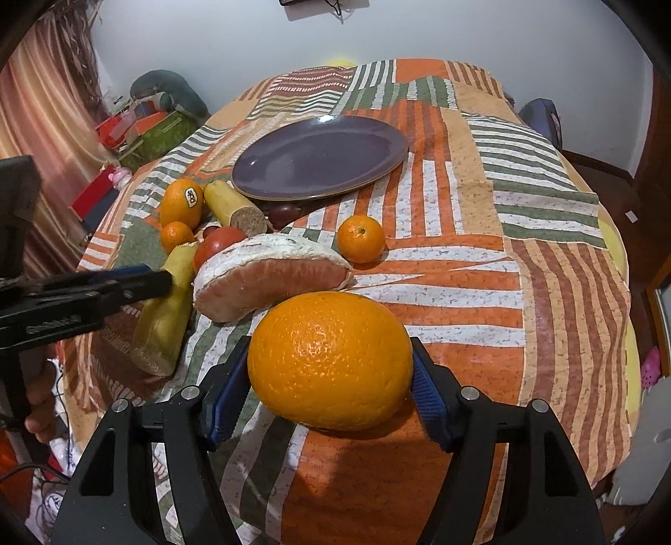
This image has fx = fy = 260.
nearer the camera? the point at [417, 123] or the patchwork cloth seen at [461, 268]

The patchwork cloth seen at [461, 268].

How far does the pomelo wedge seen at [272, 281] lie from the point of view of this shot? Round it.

About 6 inches.

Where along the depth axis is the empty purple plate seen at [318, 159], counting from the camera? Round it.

About 11 inches.

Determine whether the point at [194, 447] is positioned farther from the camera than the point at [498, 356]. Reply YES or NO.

NO.

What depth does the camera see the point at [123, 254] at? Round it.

About 9 inches.

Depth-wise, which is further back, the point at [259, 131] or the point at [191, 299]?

The point at [259, 131].

